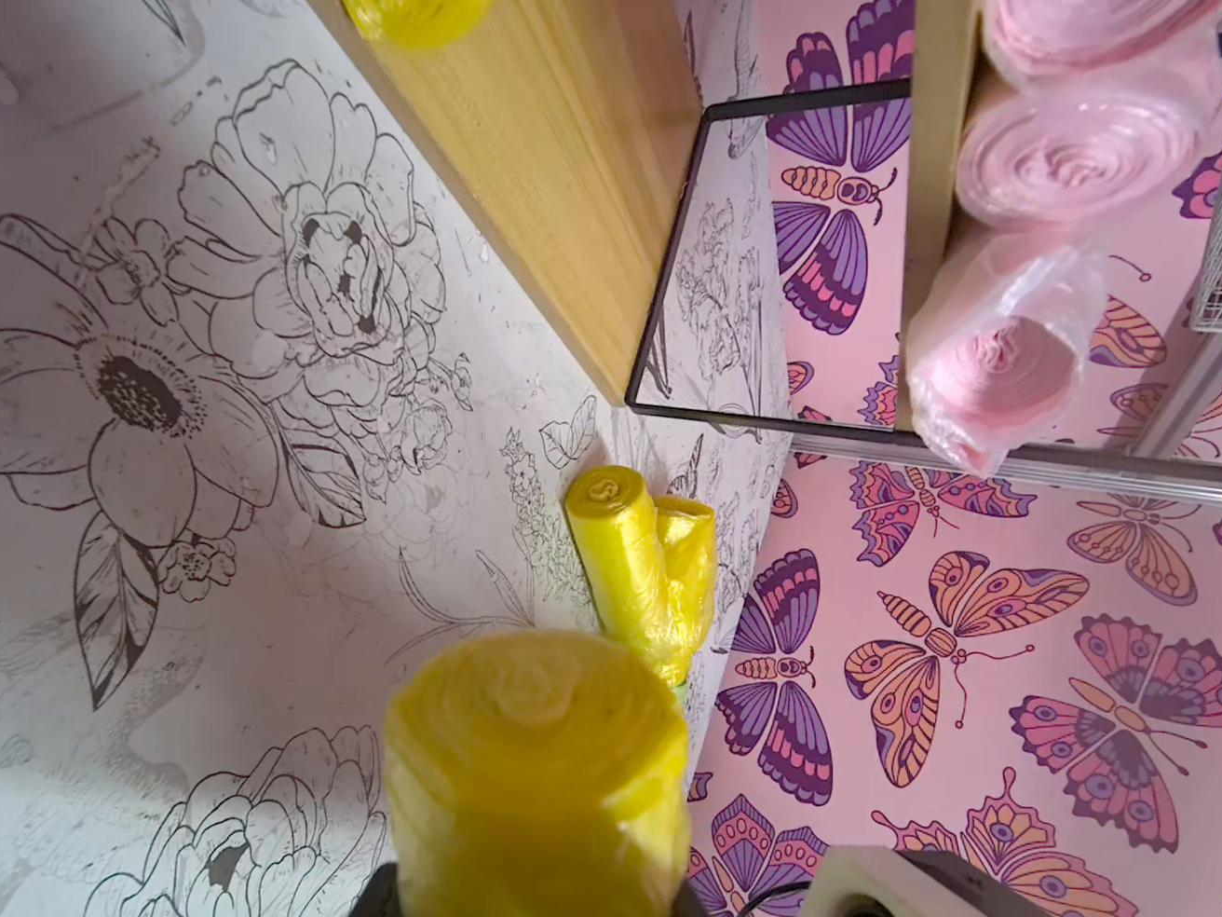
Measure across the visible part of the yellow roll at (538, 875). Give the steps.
True size ≈ 3.6 cm
Opposite edges: (399, 875), (683, 875)
Size in pixels = 683 − 399 = 284 px
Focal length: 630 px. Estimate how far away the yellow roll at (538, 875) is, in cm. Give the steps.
Depth = focal length × true size / size in pixels = 630 × 3.6 / 284 = 8.0 cm
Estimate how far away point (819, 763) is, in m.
0.811
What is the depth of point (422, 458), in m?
0.271
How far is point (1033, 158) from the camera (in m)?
0.164
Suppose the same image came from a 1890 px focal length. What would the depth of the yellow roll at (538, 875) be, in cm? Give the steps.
Depth = focal length × true size / size in pixels = 1890 × 3.6 / 284 = 24.0 cm
